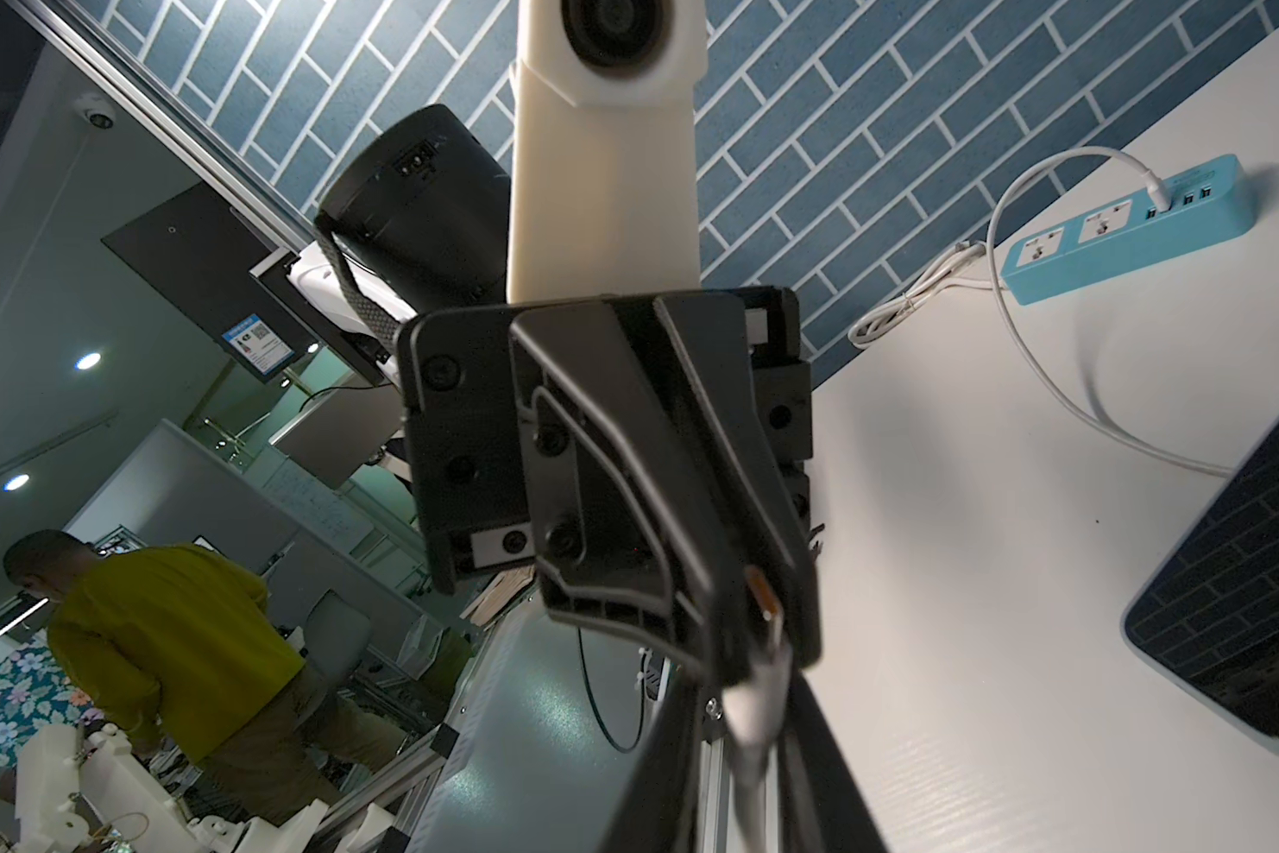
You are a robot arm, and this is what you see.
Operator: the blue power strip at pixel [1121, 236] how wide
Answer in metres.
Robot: Approx. 0.052 metres
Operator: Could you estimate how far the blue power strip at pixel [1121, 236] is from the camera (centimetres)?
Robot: Approx. 40.9 centimetres
